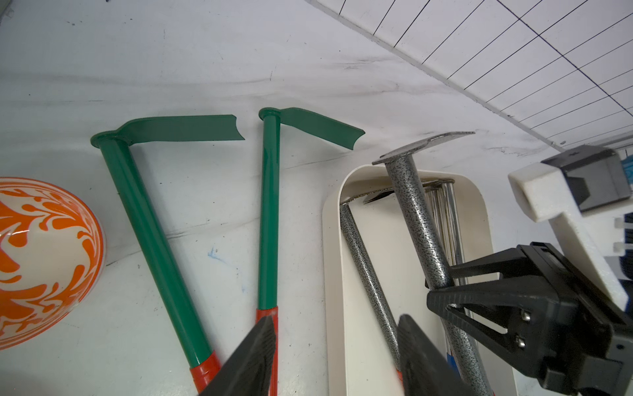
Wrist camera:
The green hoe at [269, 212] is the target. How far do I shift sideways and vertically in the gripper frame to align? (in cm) It's 6.9 centimetres to the left and 4.6 centimetres down in the gripper's frame.
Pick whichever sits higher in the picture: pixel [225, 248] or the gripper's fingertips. Pixel [225, 248] is higher in the picture.
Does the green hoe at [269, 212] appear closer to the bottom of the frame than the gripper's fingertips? No.
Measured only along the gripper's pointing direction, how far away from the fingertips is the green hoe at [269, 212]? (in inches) Approx. 6.6 inches.
